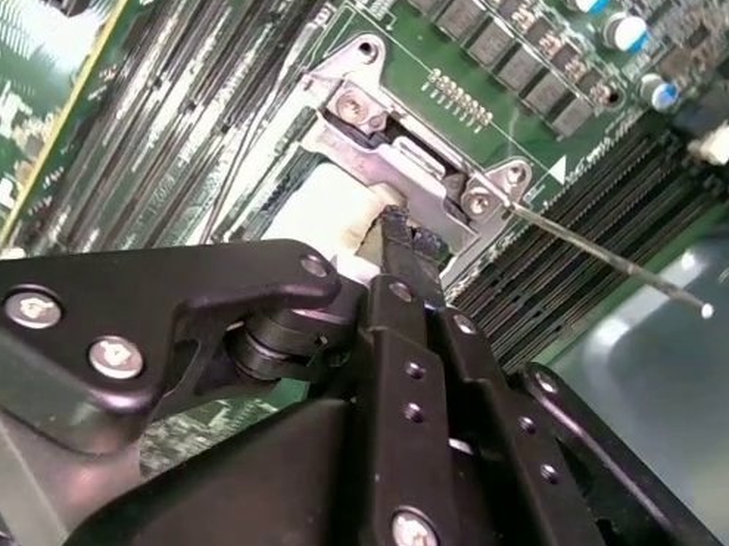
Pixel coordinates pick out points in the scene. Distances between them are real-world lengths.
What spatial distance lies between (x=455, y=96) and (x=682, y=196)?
0.249ft

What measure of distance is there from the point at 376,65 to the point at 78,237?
103 millimetres

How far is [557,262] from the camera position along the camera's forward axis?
0.188 metres

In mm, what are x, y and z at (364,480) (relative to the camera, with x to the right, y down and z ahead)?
(0, 24, 67)

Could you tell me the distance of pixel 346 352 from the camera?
0.115 m

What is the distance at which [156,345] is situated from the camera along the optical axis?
75 millimetres

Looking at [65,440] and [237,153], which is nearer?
[65,440]

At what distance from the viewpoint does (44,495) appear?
0.202 feet

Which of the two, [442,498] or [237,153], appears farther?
[237,153]

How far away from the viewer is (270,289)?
0.329ft

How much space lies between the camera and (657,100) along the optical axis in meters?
0.156

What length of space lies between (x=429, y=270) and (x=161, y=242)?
87 mm

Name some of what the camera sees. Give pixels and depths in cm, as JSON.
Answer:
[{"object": "thin locking lever", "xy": [617, 264], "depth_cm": 13.4}]

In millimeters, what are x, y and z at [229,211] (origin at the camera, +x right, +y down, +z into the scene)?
(-41, -18, 175)

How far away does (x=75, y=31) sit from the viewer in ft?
0.492

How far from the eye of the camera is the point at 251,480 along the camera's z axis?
0.067m

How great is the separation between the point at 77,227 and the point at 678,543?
6.66 inches
